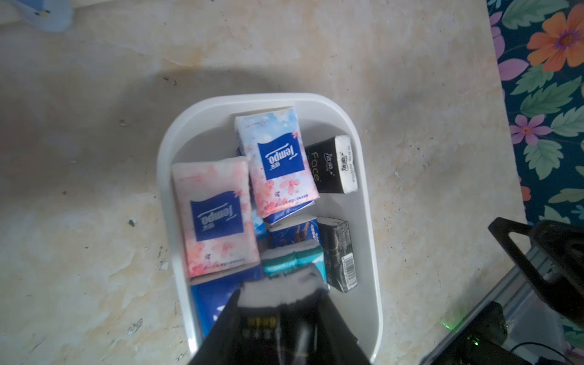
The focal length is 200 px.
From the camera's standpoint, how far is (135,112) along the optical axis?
0.584 feet

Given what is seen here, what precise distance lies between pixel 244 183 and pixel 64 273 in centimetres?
16.0

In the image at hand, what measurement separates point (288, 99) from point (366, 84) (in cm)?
16.8

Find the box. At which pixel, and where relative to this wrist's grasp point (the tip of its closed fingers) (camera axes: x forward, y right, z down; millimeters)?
(164, 158), offset (36, -77, -66)

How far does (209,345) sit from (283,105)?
14.5cm

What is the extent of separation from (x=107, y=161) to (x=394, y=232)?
0.337 meters

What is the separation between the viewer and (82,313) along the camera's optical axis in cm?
16.5

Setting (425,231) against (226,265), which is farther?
(425,231)

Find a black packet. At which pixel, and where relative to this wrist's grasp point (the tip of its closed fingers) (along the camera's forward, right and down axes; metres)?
(277,292), offset (-0.016, -0.002, -0.011)

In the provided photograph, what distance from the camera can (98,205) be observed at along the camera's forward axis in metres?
0.168

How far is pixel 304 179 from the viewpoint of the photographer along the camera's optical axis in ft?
0.542

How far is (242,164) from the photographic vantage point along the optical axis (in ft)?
0.480

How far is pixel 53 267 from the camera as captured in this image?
158 mm

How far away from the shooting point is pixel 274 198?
157mm

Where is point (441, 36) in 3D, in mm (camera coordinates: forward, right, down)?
(333, 259, -225)

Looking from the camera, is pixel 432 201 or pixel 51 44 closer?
pixel 51 44

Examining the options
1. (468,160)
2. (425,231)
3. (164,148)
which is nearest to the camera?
(164,148)

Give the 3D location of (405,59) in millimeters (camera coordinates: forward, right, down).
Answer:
(300, 181, -172)

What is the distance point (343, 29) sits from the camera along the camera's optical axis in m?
0.259
